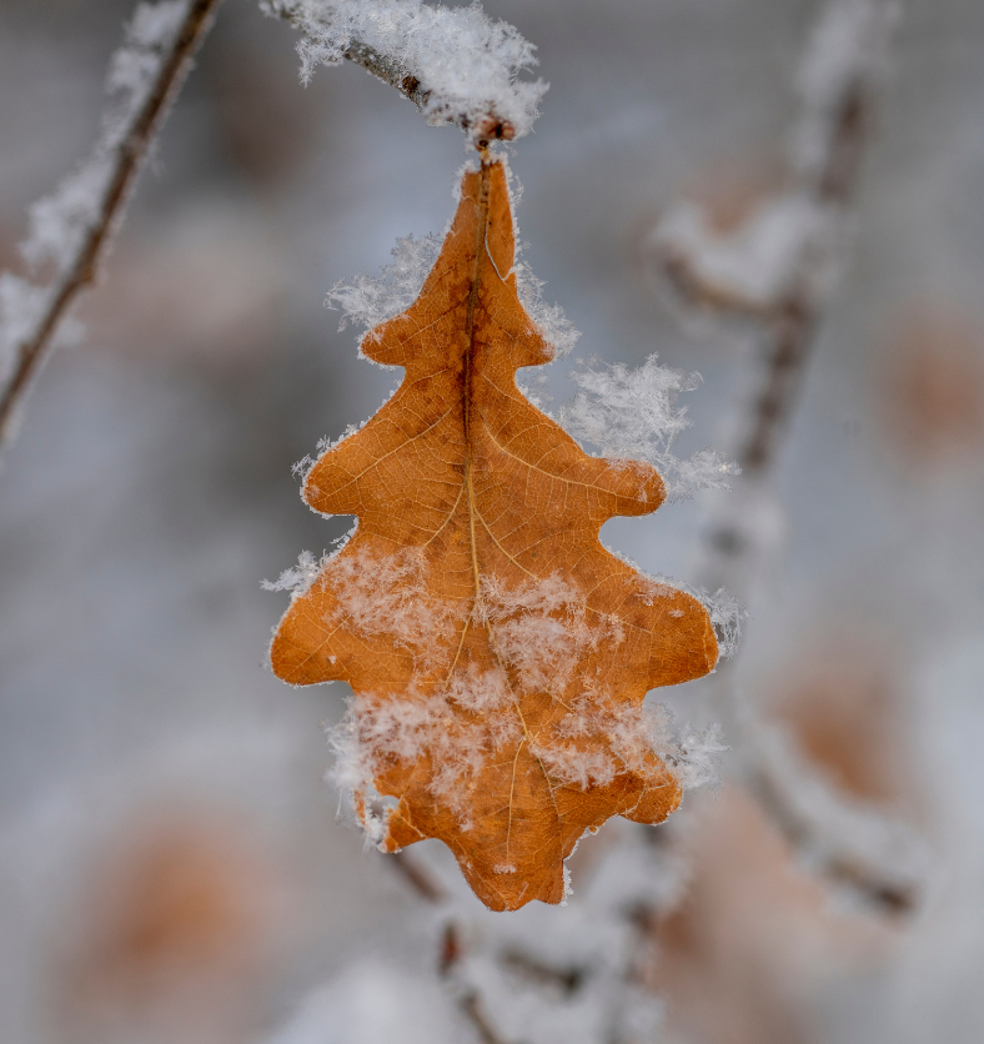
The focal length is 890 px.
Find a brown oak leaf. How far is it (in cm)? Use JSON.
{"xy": [490, 596], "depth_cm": 10.2}
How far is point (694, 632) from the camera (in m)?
0.101
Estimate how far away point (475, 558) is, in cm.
10.1
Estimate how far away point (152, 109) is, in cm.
11.8
